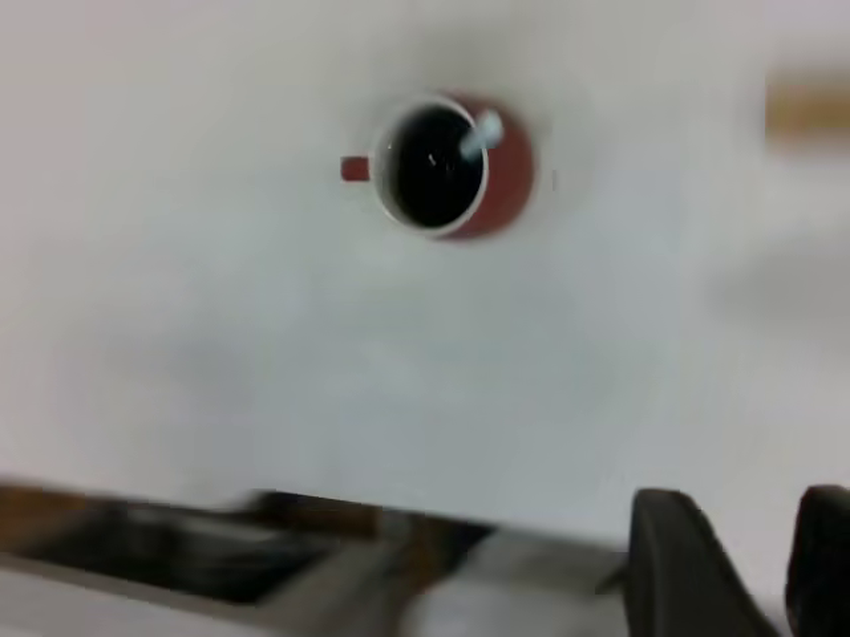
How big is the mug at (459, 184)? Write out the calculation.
True size ≈ 10.2 cm
Endpoints: (398, 113), (497, 229)
Size in pixels = sqrt((497 - 398)^2 + (229 - 113)^2) = 153 px
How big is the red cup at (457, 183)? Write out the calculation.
True size ≈ 10.2 cm
Endpoints: (400, 114), (497, 230)
Size in pixels = sqrt((497 - 400)^2 + (230 - 114)^2) = 151 px
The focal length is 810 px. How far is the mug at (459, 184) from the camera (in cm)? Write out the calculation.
Distance from the camera = focal length * true size / size in pixels = 810 * 10.2 / 153 = 54.0 cm
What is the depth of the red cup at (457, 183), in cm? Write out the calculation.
Distance from the camera = focal length * true size / size in pixels = 810 * 10.2 / 151 = 54.7 cm
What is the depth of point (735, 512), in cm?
53.0
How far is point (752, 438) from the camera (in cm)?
51.9
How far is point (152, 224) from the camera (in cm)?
69.1
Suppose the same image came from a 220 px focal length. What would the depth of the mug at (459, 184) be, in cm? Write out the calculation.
Distance from the camera = focal length * true size / size in pixels = 220 * 10.2 / 153 = 14.7 cm
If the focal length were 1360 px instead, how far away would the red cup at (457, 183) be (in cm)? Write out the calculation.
Distance from the camera = focal length * true size / size in pixels = 1360 * 10.2 / 151 = 91.9 cm
